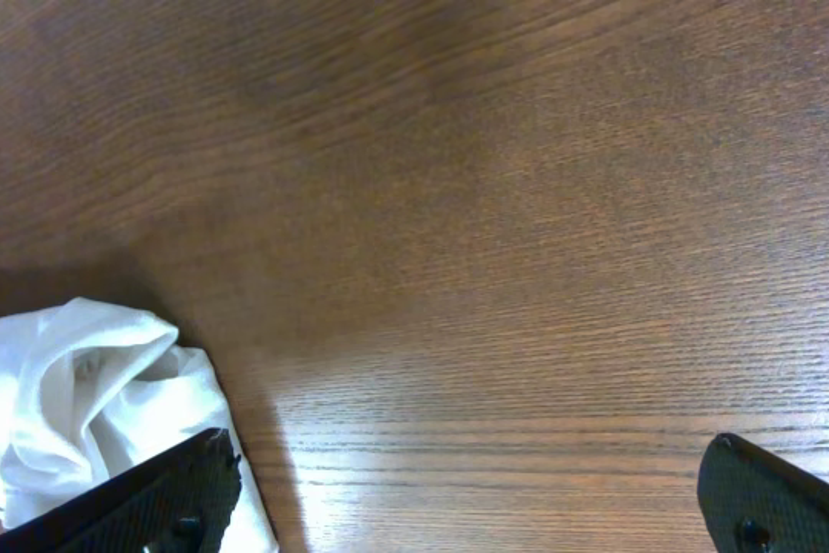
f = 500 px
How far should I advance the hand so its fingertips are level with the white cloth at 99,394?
approximately 0.125 metres

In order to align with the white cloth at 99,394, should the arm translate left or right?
left

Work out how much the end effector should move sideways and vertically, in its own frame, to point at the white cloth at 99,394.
left: 0.184 metres / down: 0.084 metres

